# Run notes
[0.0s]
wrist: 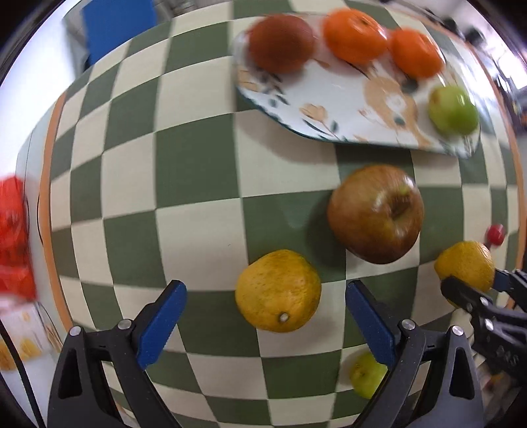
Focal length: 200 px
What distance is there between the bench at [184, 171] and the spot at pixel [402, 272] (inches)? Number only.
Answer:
9
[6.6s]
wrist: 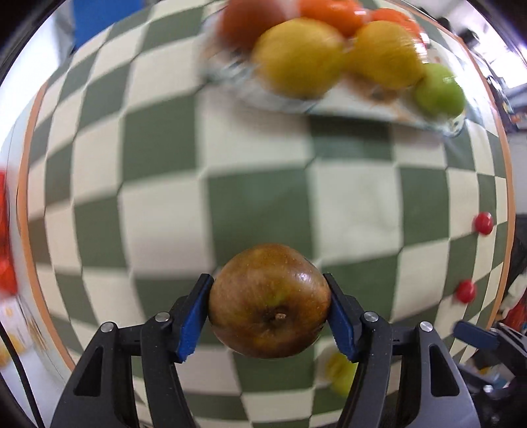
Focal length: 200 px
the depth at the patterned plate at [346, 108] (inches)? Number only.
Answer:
5
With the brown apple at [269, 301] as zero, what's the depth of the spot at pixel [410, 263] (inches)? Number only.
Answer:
3
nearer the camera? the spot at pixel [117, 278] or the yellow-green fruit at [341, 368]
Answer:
yellow-green fruit at [341, 368]
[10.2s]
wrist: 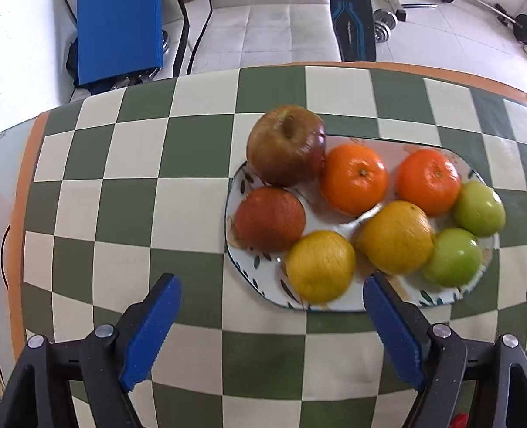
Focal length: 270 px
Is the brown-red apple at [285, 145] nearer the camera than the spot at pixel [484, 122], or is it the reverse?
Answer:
brown-red apple at [285, 145]
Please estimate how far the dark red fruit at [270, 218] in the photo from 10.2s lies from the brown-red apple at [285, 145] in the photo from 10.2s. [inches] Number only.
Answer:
2
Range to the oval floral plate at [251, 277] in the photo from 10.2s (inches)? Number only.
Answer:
9
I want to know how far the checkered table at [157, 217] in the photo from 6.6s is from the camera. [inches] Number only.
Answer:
6
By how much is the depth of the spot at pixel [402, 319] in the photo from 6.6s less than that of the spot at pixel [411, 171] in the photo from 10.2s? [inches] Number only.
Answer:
2
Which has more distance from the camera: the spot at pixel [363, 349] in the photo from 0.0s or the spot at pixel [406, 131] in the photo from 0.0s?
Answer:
spot at pixel [363, 349] in the photo from 0.0s
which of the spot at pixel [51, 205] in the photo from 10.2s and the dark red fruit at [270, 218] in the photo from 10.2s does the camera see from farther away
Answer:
spot at pixel [51, 205] in the photo from 10.2s
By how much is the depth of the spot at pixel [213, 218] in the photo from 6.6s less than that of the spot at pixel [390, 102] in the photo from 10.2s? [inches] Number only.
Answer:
5
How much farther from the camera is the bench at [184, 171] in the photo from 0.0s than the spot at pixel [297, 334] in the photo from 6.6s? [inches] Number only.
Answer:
3
